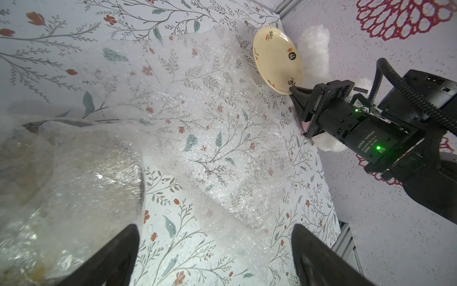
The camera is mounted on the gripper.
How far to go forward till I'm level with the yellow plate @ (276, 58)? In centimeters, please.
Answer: ~37.5 centimeters
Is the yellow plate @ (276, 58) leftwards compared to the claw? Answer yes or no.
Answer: No
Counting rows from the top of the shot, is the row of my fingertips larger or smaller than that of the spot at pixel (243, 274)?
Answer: Smaller
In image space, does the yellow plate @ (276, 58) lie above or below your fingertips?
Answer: Above
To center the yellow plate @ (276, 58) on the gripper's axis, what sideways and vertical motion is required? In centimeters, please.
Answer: 14.7 centimeters to the right and 8.3 centimeters up
